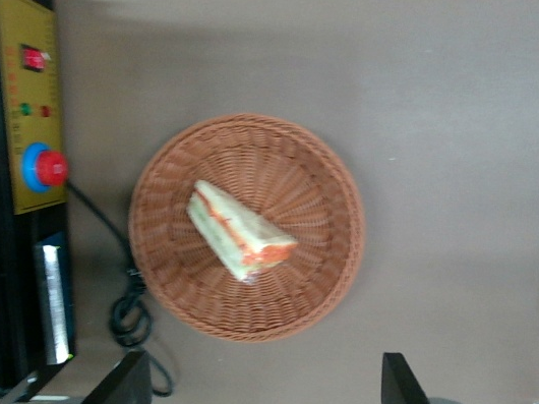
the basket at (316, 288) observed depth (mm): 536
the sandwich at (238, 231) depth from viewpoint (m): 0.442
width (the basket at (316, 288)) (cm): 29.1
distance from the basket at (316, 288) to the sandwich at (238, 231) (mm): 153
